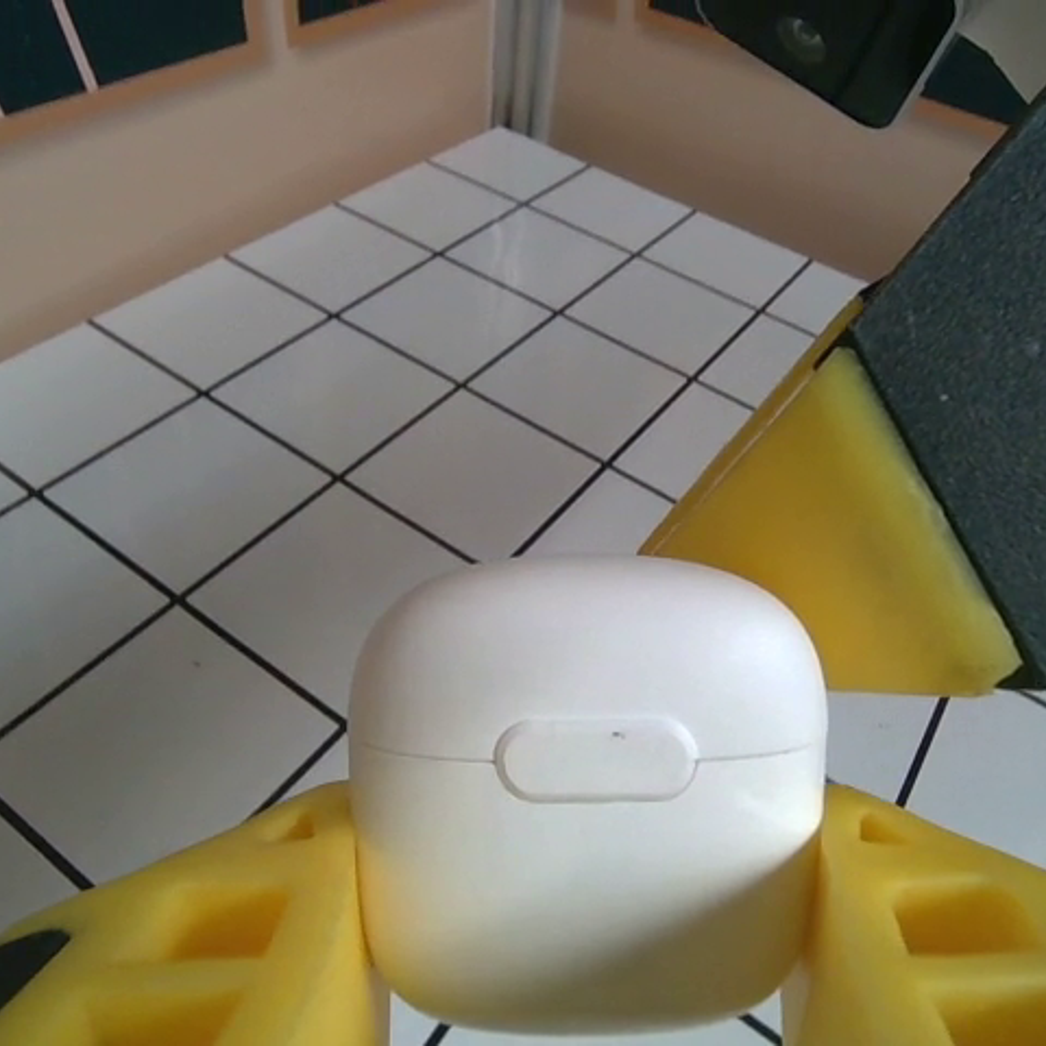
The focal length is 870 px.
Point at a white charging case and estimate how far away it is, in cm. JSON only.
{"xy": [585, 785], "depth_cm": 7.1}
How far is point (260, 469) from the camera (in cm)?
43.6
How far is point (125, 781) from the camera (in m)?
0.32
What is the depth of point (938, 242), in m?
0.07
